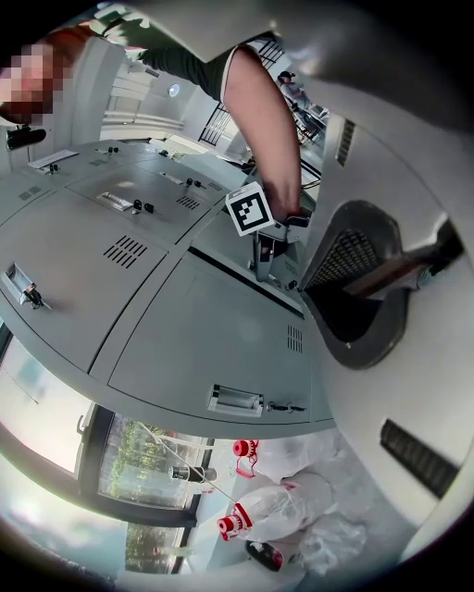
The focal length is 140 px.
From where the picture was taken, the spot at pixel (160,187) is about 14.9 in away.
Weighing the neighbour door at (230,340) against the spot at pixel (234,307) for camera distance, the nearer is the neighbour door at (230,340).
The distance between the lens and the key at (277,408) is 8.5 in.
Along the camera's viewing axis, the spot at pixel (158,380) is 6.5 in out.
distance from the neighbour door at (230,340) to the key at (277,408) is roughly 6.4 in
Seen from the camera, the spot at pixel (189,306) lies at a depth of 9.8 in.
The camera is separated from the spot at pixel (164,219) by 12.6 in.
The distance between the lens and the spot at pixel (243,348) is 10.3 in.
